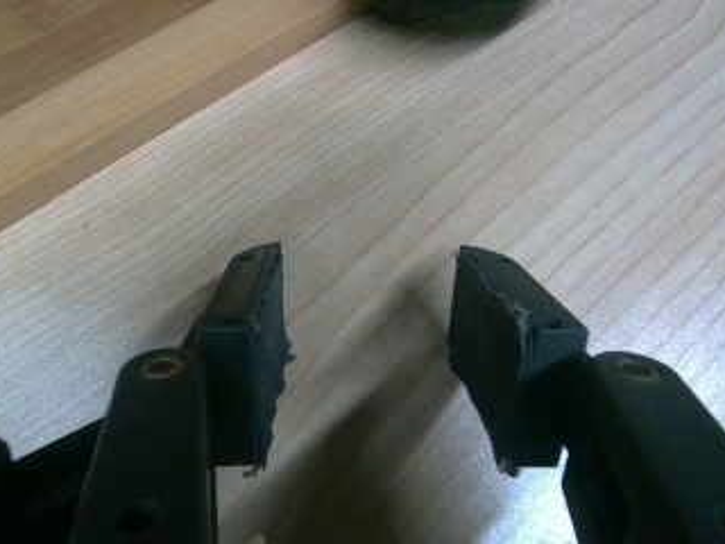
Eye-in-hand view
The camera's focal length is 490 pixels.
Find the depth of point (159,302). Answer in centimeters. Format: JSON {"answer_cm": 11.0}
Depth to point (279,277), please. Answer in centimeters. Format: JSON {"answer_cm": 9.1}
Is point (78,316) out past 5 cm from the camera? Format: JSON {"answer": true}
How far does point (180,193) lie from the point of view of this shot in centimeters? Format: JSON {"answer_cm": 12.0}
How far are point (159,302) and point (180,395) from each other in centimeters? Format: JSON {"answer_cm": 5.4}
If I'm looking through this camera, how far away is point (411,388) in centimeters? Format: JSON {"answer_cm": 10.8}
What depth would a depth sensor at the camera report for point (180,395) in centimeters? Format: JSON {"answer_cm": 6.2}
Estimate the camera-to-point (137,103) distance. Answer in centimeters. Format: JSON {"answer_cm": 11.6}
